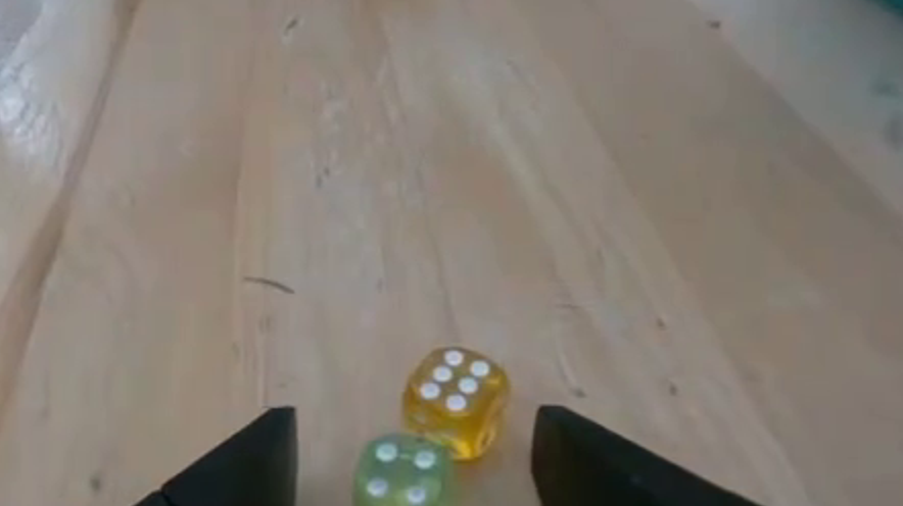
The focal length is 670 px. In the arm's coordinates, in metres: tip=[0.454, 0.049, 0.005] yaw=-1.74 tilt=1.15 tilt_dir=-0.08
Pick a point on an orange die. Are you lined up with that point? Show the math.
Orange die: at (458, 386)
Spot straight below the gripper: (418, 440)
Error right in the image ~ 0.007 m
Error up in the image ~ 0.006 m
Image right, in the arm's axes = (cos(yaw), sin(yaw)) = (cos(-1.74), sin(-1.74)) = (-0.168, -0.986)
Image up, in the arm's axes = (-sin(yaw), cos(yaw)) = (0.986, -0.168)
Move = error right * image right + error up * image up = 0.007 * (-0.168, -0.986) + 0.006 * (0.986, -0.168) = (0.005, -0.008) m
New position = tip + move = (0.454, 0.049) + (0.005, -0.008) = (0.459, 0.041) m
Length of the move = sqrt(0.005**2 + (-0.008)**2) = 0.009 m
Lined up (within 0.02 m)? 0.009 < 0.02, so yes
